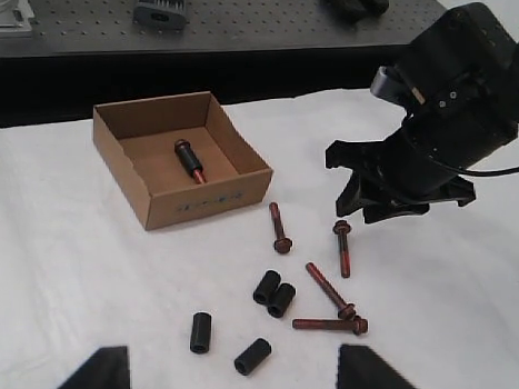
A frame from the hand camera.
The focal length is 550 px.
The photo shows the copper bolt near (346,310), relative to the box near (136,132), on the right.
Vertical direction in the photo, the copper bolt to the box near (136,132): up.
